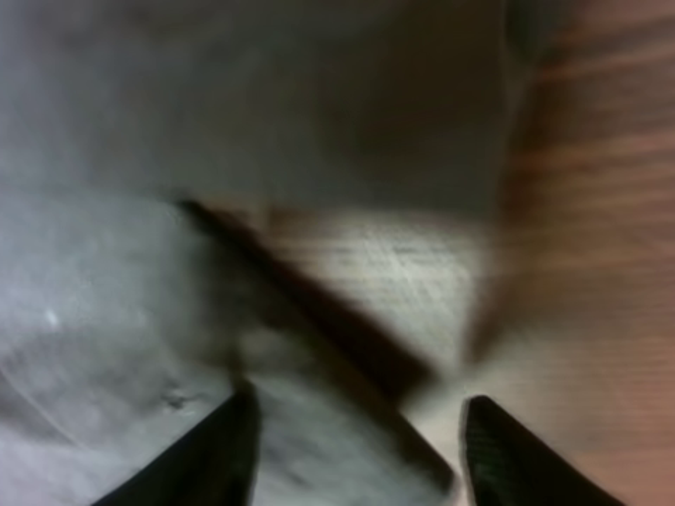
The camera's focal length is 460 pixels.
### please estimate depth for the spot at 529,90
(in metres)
0.070 m

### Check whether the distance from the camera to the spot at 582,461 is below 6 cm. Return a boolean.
False

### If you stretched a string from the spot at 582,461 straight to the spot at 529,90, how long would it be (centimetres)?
10.5 cm

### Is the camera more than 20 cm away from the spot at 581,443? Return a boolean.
False

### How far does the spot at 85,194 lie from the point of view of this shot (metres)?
0.091 m

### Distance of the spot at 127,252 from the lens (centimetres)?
9.6 cm

